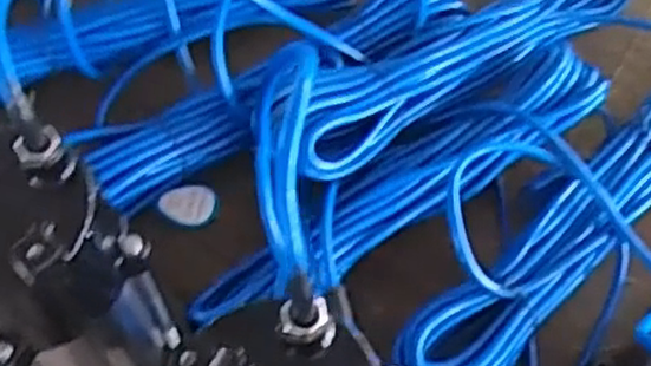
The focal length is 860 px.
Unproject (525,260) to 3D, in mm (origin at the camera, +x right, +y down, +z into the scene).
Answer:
(133, 51, 569)

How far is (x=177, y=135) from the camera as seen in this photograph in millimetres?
621

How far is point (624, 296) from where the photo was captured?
587 mm

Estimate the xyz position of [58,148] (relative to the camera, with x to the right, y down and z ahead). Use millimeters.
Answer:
(-118, -16, 386)

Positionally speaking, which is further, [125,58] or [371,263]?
[125,58]

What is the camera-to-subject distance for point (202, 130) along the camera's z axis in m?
0.634

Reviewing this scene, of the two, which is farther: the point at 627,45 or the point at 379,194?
the point at 627,45

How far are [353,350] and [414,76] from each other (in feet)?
1.058

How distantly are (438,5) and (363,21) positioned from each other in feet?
0.212

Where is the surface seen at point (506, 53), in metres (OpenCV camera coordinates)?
(0.141, -0.101, 0.666)

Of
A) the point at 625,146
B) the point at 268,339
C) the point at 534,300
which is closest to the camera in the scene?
the point at 268,339

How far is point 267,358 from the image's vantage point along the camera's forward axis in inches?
13.87

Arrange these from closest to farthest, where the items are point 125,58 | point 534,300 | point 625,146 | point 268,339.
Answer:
point 268,339
point 534,300
point 625,146
point 125,58

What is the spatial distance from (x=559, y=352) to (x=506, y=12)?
267 mm

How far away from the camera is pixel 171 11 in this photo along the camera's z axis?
674 mm

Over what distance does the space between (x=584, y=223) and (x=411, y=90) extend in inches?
6.14

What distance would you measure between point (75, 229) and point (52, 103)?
1.155ft

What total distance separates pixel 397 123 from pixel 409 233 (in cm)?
7.9

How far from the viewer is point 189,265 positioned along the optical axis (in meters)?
0.658

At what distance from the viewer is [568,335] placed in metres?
0.603

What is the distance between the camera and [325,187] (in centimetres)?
59.2

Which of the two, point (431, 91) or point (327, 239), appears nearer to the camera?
point (327, 239)

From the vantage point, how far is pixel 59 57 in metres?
0.679
